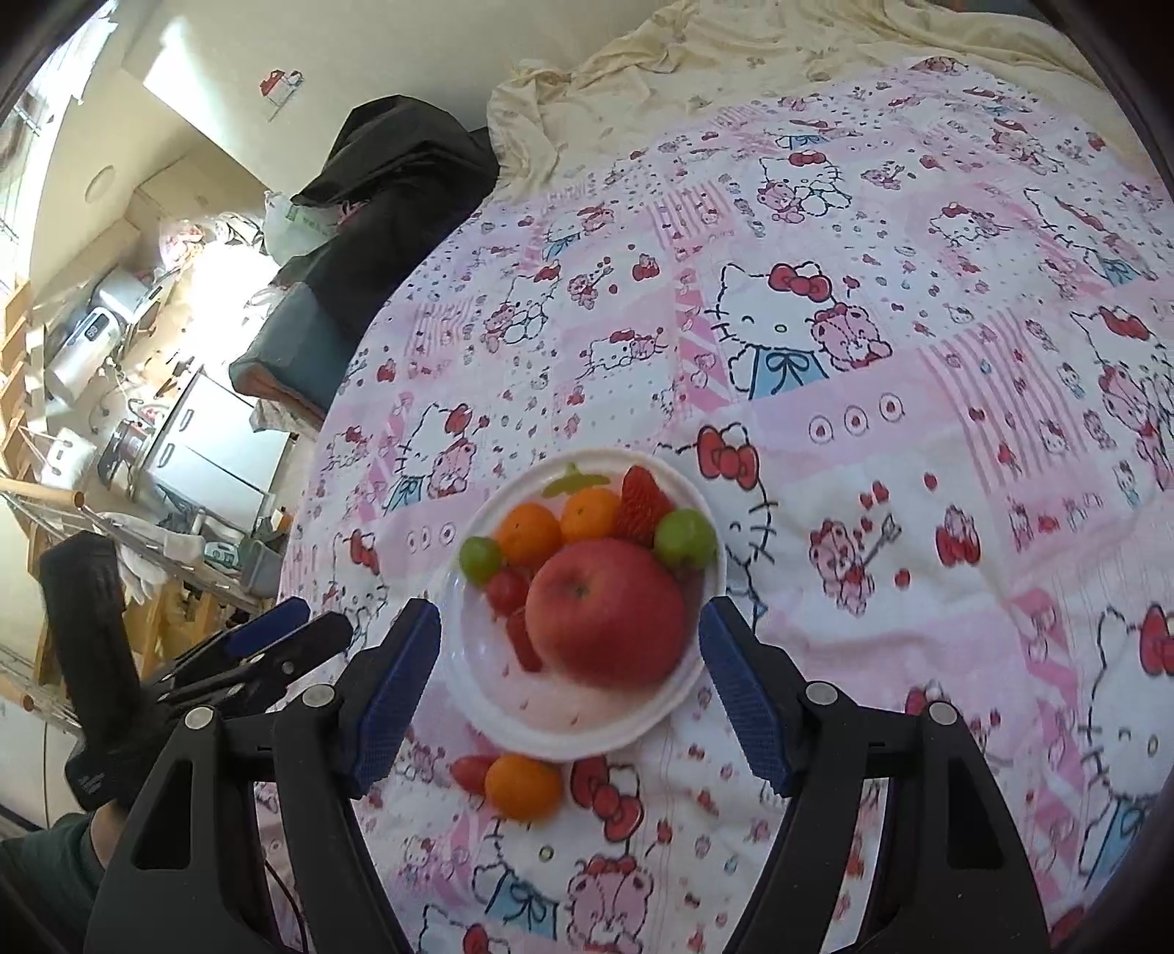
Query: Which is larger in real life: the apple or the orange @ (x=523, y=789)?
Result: the apple
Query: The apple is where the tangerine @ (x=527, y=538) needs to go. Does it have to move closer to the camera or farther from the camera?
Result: closer
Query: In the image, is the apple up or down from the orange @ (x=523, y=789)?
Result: up
